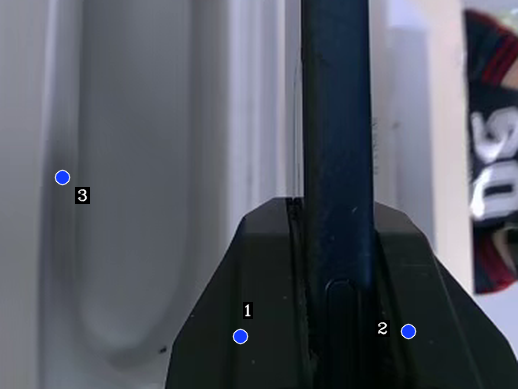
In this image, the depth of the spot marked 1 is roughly 62 millimeters.
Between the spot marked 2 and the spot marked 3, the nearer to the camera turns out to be the spot marked 2.
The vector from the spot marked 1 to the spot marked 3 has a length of 71 millimeters.
